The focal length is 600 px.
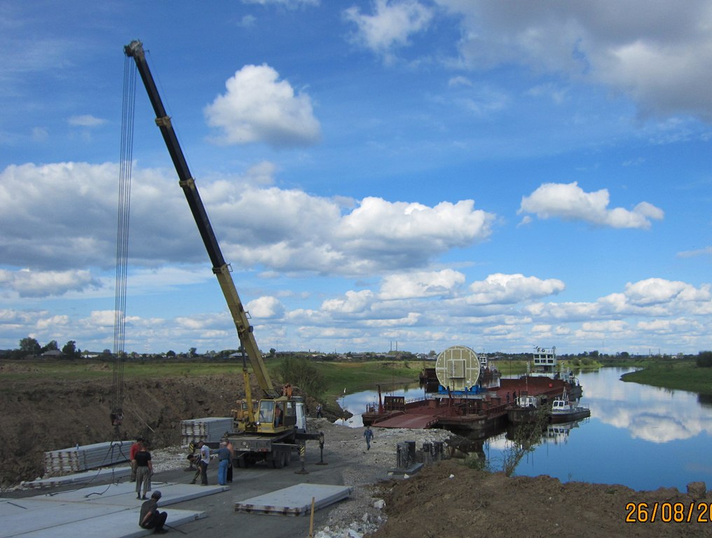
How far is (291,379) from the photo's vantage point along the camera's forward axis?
60.4m

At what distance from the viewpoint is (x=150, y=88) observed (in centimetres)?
2514

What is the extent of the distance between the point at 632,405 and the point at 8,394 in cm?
7035

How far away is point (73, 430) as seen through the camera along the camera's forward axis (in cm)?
3081

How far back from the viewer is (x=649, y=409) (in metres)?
70.6

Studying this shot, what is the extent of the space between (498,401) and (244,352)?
36.3 meters

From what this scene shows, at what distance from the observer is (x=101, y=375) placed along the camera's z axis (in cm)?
4794

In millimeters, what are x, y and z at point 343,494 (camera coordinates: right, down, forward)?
(-424, 7384, 19609)

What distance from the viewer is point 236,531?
1564 cm

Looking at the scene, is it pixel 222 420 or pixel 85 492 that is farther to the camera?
pixel 222 420

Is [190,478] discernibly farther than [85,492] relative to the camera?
Yes

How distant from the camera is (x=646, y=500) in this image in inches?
602

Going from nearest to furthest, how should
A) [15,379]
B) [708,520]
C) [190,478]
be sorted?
[708,520]
[190,478]
[15,379]

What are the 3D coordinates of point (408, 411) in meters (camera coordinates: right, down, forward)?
(4.63, 12.49, 52.56)

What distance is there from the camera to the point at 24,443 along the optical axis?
27.8 meters

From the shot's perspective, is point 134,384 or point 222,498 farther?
point 134,384

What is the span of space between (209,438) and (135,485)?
10545 mm

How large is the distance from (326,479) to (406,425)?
20937mm

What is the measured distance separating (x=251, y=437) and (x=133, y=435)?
1199cm

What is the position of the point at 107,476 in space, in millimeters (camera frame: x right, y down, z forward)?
(-9973, 8313, 24094)

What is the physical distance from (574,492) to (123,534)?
11.9 metres

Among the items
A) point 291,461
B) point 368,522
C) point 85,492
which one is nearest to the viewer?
point 368,522

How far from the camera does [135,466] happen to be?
19469 millimetres
